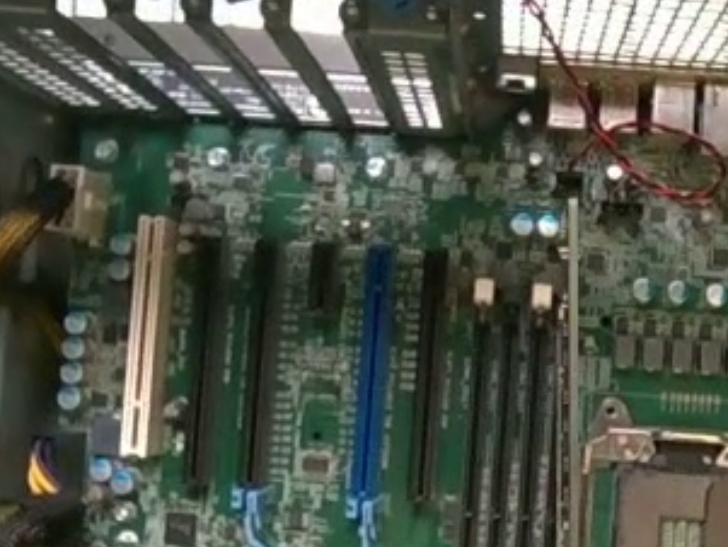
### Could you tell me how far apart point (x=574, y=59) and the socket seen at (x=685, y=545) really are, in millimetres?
176

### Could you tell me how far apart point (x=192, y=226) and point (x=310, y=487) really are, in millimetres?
104

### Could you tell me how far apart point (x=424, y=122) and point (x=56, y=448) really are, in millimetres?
171

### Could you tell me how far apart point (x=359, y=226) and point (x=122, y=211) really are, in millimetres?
88

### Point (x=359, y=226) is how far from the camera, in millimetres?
356

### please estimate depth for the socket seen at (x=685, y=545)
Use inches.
12.9

